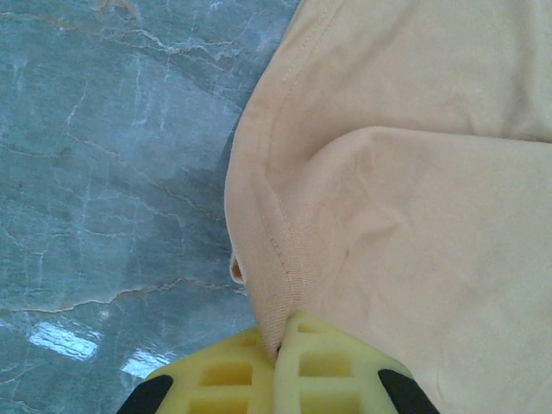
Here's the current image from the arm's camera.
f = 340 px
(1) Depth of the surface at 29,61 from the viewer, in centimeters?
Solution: I'd say 14.4 centimeters.
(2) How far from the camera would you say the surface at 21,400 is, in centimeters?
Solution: Roughly 14.8 centimeters.
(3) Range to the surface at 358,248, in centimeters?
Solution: Close to 18.2 centimeters.
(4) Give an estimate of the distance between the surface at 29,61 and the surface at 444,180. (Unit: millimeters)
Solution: approx 213 millimeters
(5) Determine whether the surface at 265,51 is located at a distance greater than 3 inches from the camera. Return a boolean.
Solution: True
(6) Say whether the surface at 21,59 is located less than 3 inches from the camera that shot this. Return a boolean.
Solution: False
